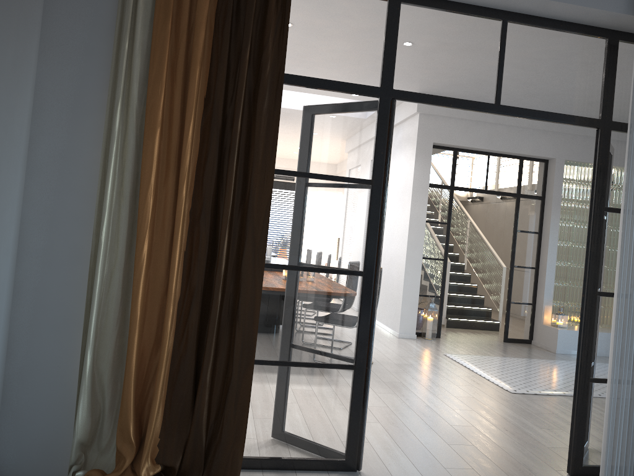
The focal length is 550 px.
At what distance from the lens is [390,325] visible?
25.7 feet

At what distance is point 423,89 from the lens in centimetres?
314

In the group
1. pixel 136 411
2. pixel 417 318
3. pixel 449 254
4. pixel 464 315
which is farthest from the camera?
pixel 449 254

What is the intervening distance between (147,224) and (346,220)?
1.08 m

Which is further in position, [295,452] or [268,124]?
[295,452]

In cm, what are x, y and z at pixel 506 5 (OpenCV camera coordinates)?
(109, -125, 315)

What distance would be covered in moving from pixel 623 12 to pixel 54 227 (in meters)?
3.26

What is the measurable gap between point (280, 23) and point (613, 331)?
243 cm

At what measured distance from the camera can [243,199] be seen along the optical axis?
8.61 feet

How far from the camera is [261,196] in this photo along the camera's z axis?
2.59 meters

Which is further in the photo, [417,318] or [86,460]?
[417,318]

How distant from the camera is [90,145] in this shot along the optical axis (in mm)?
2616

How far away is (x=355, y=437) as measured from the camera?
120 inches

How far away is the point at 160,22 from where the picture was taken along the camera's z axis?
8.53ft

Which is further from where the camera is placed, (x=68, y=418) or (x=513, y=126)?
(x=513, y=126)

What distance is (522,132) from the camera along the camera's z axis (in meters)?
7.78

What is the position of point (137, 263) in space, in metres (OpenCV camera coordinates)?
(-0.82, 0.18, 2.52)

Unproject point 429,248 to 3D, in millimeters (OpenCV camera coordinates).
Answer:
(1584, 355, 7738)

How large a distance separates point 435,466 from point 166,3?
9.58ft

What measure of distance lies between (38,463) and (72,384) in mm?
391

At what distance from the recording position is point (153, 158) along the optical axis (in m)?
2.56

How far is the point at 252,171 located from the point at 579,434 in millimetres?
2501

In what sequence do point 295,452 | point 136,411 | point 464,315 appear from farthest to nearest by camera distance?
point 464,315
point 295,452
point 136,411
